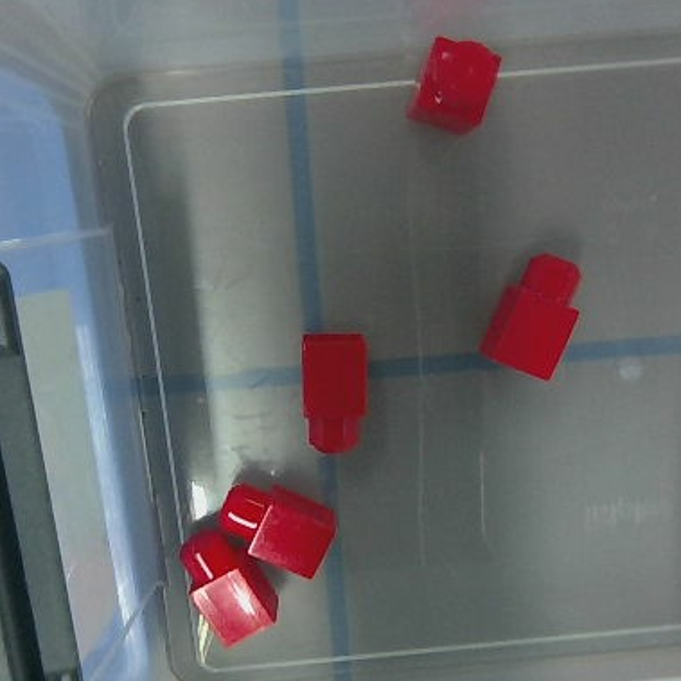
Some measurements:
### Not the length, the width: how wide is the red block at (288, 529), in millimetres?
Looks like 37 millimetres.

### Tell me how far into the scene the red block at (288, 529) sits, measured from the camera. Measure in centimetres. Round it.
It's about 41 centimetres away.

